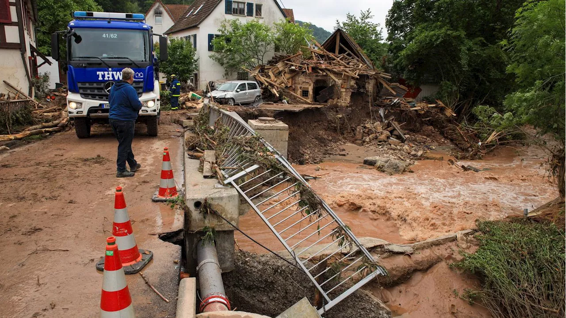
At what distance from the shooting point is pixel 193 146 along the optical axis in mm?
7988

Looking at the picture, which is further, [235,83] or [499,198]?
[235,83]

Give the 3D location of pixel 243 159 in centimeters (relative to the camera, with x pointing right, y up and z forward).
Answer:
(-65, 0, 599)

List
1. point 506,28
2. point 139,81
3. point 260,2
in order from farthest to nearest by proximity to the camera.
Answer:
1. point 260,2
2. point 506,28
3. point 139,81

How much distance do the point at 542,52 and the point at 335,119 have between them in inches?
497

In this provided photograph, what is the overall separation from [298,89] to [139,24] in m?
12.7

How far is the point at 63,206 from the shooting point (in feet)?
17.2

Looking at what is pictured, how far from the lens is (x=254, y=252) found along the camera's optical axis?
5.67 meters

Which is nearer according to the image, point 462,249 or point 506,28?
point 462,249

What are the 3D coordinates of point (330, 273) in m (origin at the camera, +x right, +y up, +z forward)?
(0.69, -1.65, 5.28)

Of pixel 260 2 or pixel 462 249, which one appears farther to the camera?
pixel 260 2

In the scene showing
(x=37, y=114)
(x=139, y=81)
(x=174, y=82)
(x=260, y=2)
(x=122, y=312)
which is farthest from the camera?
(x=260, y=2)

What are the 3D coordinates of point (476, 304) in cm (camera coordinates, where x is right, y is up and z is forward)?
(283, -213, 534)

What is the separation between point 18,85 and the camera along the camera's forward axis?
51.9 feet

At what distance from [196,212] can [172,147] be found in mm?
5266

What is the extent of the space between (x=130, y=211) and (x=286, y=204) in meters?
4.58

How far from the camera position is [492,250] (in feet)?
19.0

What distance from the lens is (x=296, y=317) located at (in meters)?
3.84

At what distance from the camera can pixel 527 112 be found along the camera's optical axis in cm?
705

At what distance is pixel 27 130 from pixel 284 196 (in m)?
7.87

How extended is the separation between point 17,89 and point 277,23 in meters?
18.2

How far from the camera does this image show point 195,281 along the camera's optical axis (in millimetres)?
3572

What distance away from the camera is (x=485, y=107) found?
10.0m
